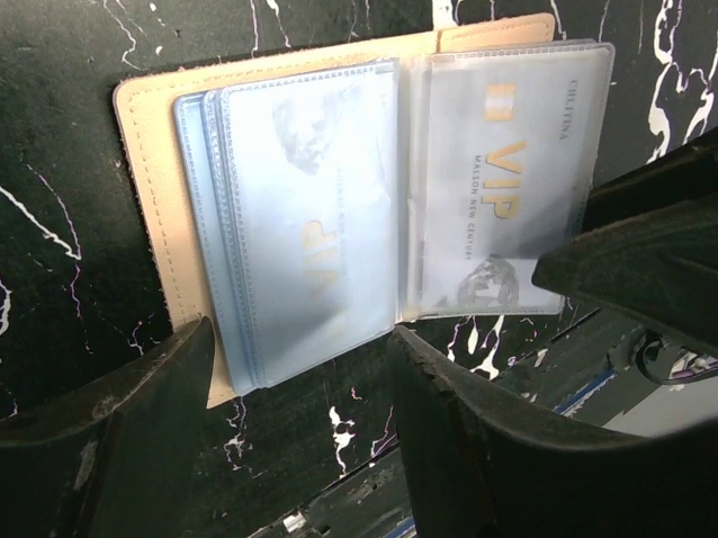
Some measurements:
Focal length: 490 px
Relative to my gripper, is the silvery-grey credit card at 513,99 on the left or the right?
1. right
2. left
1
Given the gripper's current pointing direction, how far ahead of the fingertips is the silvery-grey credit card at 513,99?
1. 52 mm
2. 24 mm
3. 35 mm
1
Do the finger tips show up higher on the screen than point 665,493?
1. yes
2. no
1
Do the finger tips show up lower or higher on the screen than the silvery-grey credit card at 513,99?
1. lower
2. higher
1
